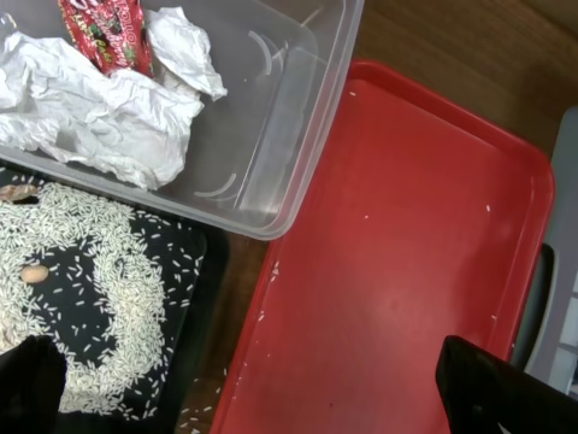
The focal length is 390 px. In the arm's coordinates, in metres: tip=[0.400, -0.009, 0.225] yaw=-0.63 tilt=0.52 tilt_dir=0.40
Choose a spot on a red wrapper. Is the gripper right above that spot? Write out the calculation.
Red wrapper: at (104, 22)
Spot straight below the gripper: (168, 254)
Offset right in the picture ≈ -0.048 m
Offset up in the picture ≈ 0.166 m
Picture right, in the arm's axes = (cos(yaw), sin(yaw)) = (cos(-0.63), sin(-0.63)) = (0.808, -0.589)
Picture up, in the arm's axes = (-sin(yaw), cos(yaw)) = (0.589, 0.808)
Move = offset right * picture right + offset up * picture up = -0.048 * (0.808, -0.589) + 0.166 * (0.589, 0.808) = (0.059, 0.162) m
Target = tip + move = (0.400, -0.009) + (0.059, 0.162) = (0.459, 0.153) m
Length of the move = sqrt(0.059^2 + 0.162^2) = 0.172 m
Lined up (within 0.02 m)? 0.172 >= 0.02, so no
